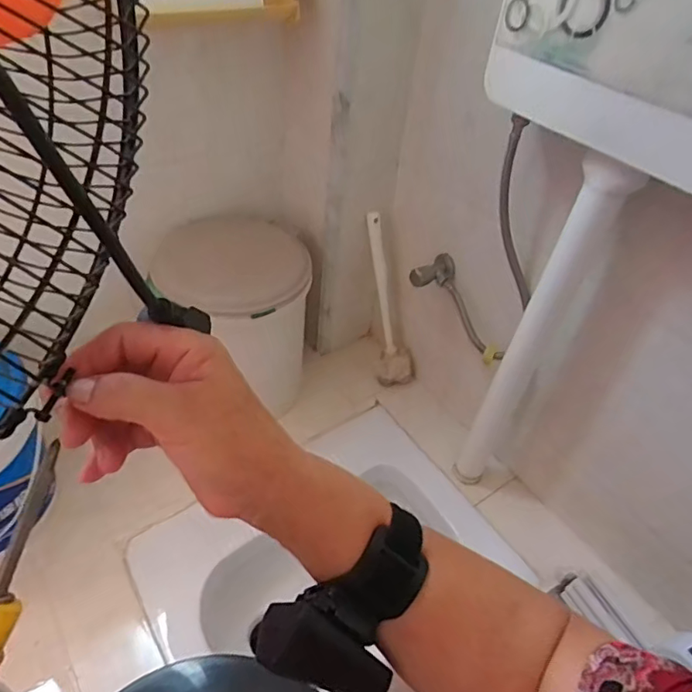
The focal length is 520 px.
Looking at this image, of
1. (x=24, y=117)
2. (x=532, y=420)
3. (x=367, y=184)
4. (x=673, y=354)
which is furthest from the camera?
(x=367, y=184)

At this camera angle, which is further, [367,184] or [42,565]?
[367,184]

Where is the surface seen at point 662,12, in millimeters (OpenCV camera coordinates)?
(279, -294, 462)

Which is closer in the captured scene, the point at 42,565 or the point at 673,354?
the point at 673,354

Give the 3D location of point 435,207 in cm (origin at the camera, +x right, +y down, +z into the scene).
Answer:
(15.5, -24.0, 91.1)

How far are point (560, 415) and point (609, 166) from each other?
439mm

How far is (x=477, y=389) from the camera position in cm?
96.3

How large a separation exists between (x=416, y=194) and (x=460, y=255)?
140 mm

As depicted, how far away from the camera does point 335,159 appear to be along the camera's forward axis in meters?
0.871

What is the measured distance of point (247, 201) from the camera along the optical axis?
3.221 feet

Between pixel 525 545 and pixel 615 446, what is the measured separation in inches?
9.25

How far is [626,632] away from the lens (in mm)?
719

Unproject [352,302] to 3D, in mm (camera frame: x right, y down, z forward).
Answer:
(14, -93, 1109)

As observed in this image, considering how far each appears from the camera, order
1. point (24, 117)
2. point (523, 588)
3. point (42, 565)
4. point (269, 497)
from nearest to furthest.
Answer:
point (24, 117)
point (269, 497)
point (523, 588)
point (42, 565)

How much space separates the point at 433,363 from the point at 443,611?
2.537 feet

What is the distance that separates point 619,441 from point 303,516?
0.689 meters

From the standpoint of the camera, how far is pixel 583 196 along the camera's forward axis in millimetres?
606

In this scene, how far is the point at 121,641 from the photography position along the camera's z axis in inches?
29.52

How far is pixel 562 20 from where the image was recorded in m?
0.526

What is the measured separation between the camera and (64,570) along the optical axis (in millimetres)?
782

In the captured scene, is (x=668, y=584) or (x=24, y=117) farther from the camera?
(x=668, y=584)

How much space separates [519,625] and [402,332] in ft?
2.721

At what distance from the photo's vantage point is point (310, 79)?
2.691 ft
